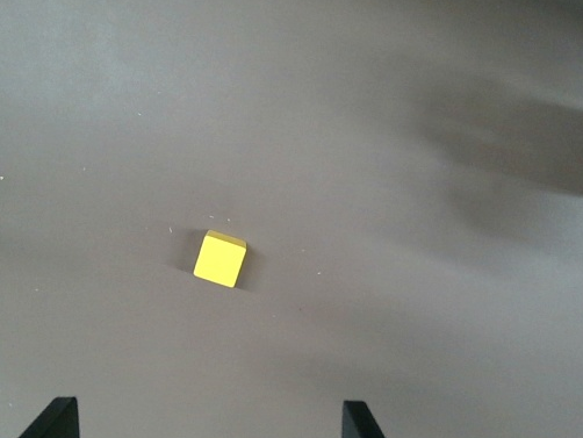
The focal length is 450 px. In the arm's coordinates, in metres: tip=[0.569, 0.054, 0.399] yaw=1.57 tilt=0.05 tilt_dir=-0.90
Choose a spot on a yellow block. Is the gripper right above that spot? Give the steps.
Yellow block: at (222, 251)
Spot straight below the gripper: (244, 254)
Gap right in the picture ~ -0.025 m
Gap up in the picture ~ 0.003 m
Picture right, in the arm's axes = (cos(yaw), sin(yaw)) = (cos(1.57), sin(1.57)) = (0.001, 1.000)
Picture up, in the arm's axes = (-sin(yaw), cos(yaw)) = (-1.000, 0.001)
Move = gap right * picture right + gap up * picture up = -0.025 * (0.001, 1.000) + 0.003 * (-1.000, 0.001) = (-0.003, -0.025) m
Goal = tip + move = (0.569, 0.054) + (-0.003, -0.025) = (0.566, 0.029) m
Length of the move = sqrt((-0.003)**2 + (-0.025)**2) = 0.025 m
Lined up (within 0.02 m)? 0.025 >= 0.02, so no
